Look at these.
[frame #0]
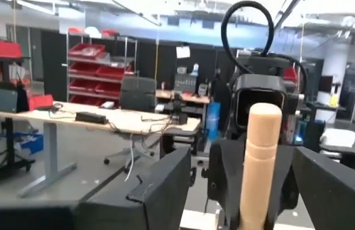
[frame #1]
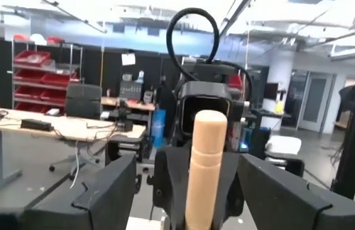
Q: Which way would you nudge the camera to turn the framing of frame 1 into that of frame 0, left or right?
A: left
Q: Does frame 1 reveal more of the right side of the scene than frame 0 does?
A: yes
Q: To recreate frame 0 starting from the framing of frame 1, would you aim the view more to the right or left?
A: left
